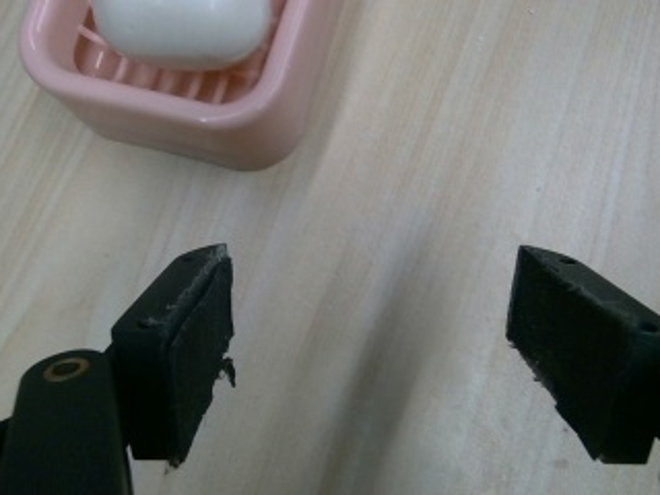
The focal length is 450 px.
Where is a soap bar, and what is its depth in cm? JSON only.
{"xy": [184, 36], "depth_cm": 12.1}
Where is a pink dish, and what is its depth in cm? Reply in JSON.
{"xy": [223, 118], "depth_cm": 12.6}
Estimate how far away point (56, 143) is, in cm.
16.2
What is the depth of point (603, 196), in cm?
14.9
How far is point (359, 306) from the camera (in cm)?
14.8
